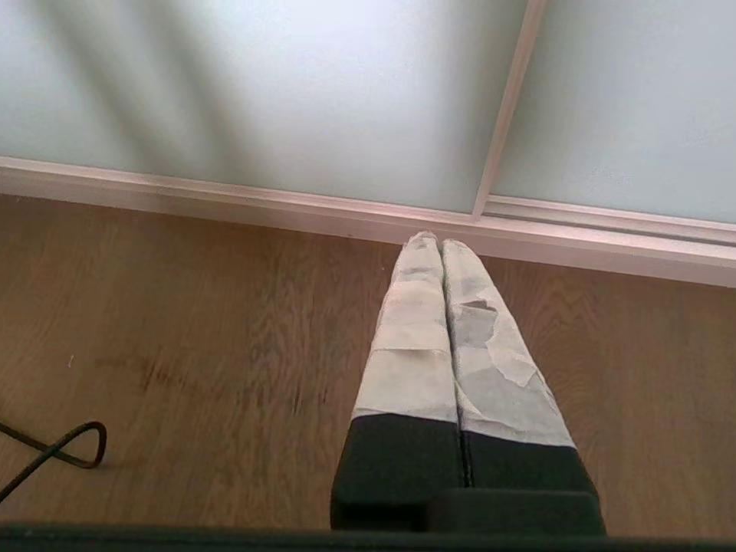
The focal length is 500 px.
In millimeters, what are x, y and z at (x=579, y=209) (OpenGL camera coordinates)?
(287, 90, -653)

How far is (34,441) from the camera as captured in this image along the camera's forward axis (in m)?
0.670

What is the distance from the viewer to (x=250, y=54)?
0.518m

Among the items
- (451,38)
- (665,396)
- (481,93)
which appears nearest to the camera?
(451,38)

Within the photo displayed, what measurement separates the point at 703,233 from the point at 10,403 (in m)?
0.981

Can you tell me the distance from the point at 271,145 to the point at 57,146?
33.6cm

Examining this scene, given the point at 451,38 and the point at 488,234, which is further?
the point at 488,234

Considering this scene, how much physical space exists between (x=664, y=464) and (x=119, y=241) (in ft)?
2.821

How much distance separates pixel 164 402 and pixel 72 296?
23.0 centimetres

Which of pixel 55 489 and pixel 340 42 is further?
pixel 55 489

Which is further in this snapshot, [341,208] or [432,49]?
[341,208]

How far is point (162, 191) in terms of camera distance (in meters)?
0.772

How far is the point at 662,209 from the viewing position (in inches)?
24.64

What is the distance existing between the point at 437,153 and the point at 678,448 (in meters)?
0.509

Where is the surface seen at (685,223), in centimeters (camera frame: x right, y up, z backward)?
(43.0, 7.1, -64.1)

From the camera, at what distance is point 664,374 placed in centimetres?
68.0

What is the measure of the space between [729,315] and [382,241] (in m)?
0.541

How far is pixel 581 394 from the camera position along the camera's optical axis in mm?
673

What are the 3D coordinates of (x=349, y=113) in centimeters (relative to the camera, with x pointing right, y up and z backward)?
(-2.0, 18.6, -56.7)

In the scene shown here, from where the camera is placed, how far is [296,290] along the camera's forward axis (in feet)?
2.473

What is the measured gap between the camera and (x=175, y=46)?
0.525 meters

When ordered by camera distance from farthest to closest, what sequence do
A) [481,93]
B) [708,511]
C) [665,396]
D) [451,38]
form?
1. [665,396]
2. [708,511]
3. [481,93]
4. [451,38]

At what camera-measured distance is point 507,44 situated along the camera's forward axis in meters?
0.450
